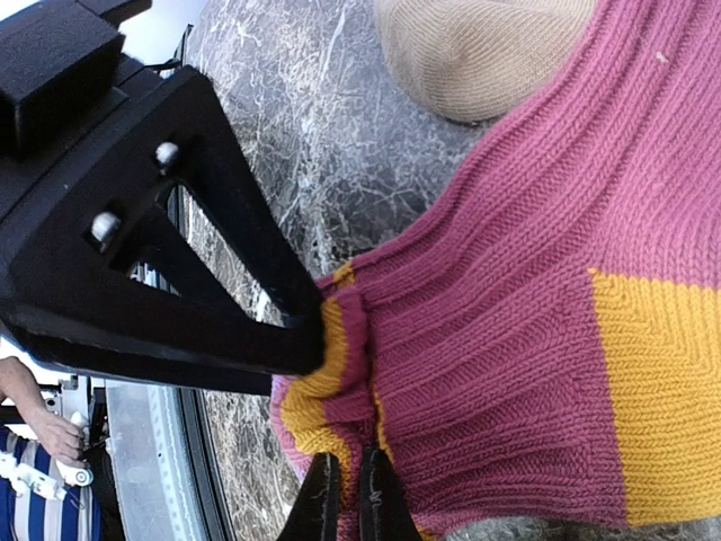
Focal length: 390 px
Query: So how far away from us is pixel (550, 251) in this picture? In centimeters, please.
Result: around 6.4cm
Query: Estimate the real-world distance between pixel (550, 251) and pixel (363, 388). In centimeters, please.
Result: around 5.5cm
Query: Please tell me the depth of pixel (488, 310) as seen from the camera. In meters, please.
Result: around 0.073m
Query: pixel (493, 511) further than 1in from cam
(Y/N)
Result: Y
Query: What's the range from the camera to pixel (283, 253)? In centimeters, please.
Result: around 9.2cm
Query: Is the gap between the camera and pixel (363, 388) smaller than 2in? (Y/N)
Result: N
